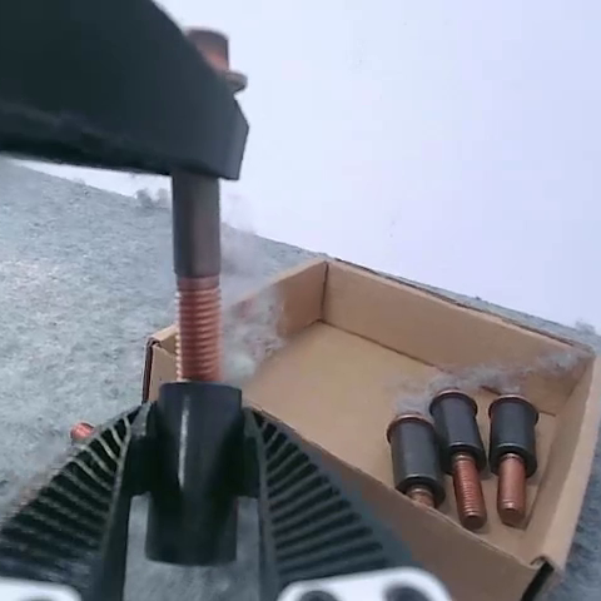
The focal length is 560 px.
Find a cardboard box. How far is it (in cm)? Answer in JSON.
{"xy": [367, 334], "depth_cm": 33.7}
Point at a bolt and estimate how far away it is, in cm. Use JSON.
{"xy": [453, 410], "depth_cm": 25.3}
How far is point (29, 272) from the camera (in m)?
0.377
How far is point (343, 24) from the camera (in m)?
0.403
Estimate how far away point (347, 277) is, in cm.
33.3
